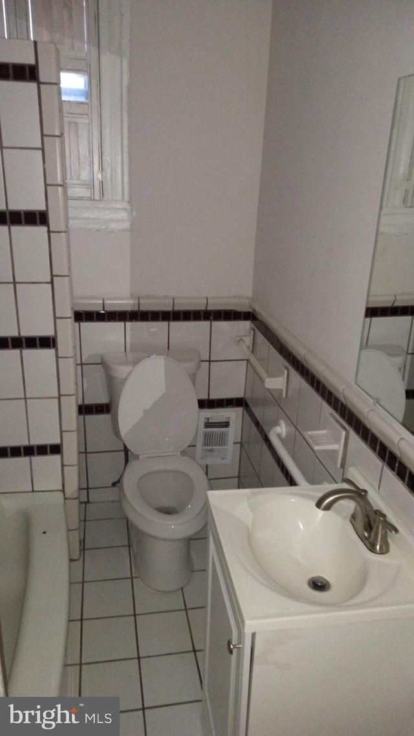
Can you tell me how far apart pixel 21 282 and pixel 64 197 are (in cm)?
33

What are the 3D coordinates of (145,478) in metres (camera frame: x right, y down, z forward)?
(-0.27, 0.47, 2.32)

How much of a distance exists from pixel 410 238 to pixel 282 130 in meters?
1.03

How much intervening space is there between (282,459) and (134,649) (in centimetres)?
90

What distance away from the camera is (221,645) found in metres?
1.32

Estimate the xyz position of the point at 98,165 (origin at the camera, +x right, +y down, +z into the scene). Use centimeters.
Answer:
(-44, -81, 218)

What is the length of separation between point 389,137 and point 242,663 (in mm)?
1174

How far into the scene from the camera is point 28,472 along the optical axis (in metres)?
2.18

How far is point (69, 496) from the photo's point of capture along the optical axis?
225 cm

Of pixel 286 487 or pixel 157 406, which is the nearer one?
pixel 286 487

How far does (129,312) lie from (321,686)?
1666mm

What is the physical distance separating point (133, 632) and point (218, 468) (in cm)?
95

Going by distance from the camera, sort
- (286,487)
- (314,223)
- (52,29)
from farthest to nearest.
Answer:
(52,29), (314,223), (286,487)

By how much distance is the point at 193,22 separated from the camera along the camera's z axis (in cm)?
207

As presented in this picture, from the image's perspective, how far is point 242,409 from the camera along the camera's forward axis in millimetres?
2682

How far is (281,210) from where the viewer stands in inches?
79.9

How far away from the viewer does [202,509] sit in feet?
6.85

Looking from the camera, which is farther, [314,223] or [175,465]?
[175,465]

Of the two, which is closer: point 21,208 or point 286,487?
point 286,487

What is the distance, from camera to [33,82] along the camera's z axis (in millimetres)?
1712

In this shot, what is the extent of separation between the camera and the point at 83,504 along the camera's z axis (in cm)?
270

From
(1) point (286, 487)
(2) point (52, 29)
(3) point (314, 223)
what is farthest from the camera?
(2) point (52, 29)

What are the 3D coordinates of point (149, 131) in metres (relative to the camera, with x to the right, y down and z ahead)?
(-0.23, -0.95, 2.17)
